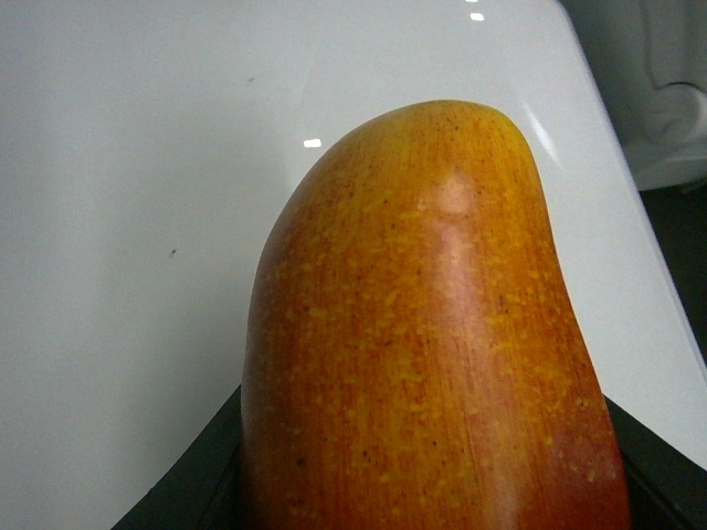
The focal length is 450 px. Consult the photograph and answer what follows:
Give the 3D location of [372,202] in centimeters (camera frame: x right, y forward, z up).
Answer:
(0.1, 6.3, 1.0)

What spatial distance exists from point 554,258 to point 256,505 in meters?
0.058

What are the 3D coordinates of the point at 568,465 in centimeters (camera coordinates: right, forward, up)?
(2.7, 6.0, -2.6)

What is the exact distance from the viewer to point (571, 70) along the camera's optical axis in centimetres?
21.1

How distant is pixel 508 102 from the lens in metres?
0.196

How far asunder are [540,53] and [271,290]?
0.202 metres

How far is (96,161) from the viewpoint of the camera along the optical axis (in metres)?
0.139

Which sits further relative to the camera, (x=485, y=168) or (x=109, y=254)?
(x=109, y=254)

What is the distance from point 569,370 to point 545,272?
0.015m

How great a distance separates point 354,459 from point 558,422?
2.9 cm

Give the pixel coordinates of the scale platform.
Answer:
(133, 221)

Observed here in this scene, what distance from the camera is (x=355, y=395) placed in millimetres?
56

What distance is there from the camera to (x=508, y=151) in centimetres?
7.1

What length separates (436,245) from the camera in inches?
2.36

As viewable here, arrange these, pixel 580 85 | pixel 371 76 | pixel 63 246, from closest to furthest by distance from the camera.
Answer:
pixel 63 246
pixel 371 76
pixel 580 85

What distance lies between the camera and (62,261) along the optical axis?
0.426ft

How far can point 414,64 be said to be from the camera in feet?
0.606

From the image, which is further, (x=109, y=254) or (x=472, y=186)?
(x=109, y=254)
